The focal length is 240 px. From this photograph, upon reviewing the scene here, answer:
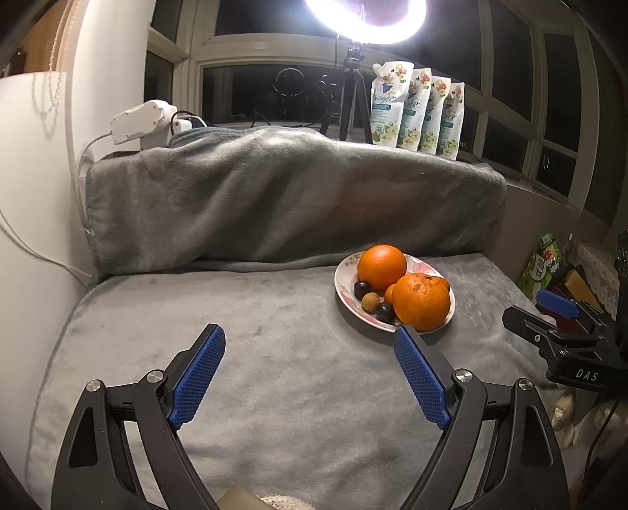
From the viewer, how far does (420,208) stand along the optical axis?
39.0 centimetres

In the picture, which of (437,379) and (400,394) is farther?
(400,394)

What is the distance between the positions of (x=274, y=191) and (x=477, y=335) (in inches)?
14.12

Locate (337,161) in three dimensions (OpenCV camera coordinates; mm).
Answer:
(40, -139, 317)

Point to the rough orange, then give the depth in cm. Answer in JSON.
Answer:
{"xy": [421, 301], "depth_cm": 23.1}

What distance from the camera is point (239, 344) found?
25.9 cm

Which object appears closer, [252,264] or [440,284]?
[440,284]

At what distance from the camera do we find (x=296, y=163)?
1.035 feet

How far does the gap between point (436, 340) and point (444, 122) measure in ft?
1.80

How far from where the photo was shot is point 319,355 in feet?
0.83

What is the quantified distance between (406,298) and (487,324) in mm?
185

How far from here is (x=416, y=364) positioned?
0.09m

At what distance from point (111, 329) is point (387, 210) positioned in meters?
0.46

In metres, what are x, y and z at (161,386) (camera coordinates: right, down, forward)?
(-0.052, 0.044, 0.064)

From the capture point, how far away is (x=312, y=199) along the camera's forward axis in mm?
342

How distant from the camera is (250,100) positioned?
2.936ft

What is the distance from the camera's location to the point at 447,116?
47.2 centimetres

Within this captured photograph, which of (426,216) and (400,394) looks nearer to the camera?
(400,394)
